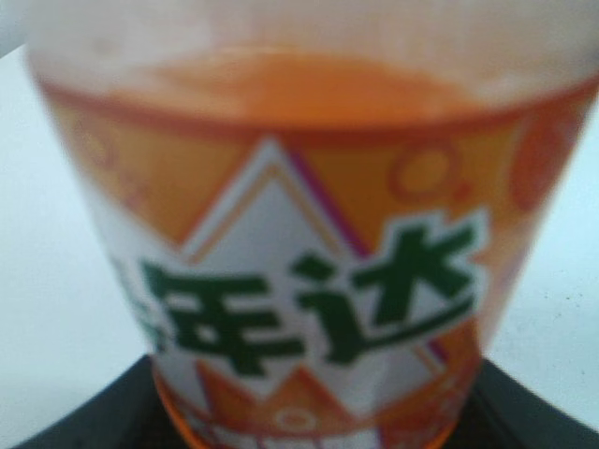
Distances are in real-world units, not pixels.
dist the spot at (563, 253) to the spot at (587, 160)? Taking depth into account, the spot at (563, 253) and the spot at (587, 160) are 0.093m apart.
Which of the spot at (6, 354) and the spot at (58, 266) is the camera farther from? Of the spot at (6, 354) and the spot at (58, 266), the more remote from the camera is the spot at (58, 266).
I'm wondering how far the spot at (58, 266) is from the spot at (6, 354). The Euclidean distance from the spot at (6, 354) to the spot at (58, 266) measures 0.047m.
